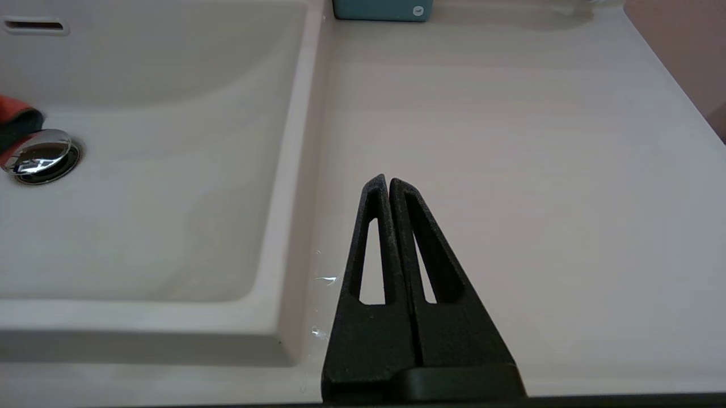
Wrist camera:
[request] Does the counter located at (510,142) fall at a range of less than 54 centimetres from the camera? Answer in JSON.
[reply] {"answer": true}
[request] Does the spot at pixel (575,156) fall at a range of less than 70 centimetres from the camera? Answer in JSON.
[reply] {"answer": true}
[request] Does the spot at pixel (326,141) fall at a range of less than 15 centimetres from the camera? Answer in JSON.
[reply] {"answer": false}
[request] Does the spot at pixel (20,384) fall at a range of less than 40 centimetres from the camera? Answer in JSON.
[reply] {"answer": true}
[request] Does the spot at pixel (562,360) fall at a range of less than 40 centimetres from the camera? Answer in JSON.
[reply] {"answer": true}
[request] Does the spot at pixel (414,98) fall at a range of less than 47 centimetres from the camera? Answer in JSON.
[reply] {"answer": true}
